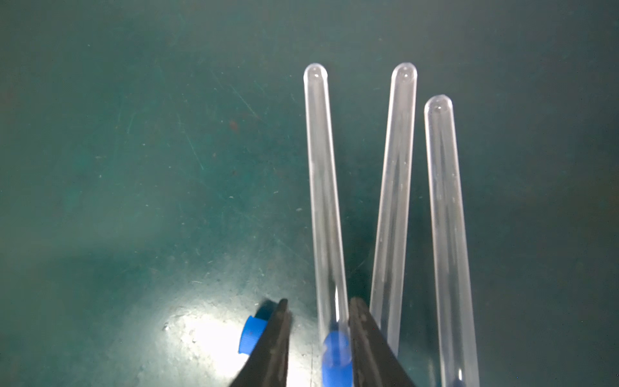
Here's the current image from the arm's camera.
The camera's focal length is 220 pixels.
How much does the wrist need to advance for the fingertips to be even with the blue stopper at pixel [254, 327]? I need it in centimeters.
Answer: 0.9 centimeters
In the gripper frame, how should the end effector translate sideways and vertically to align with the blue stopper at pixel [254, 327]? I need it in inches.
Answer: left: 1.3 inches, down: 0.9 inches
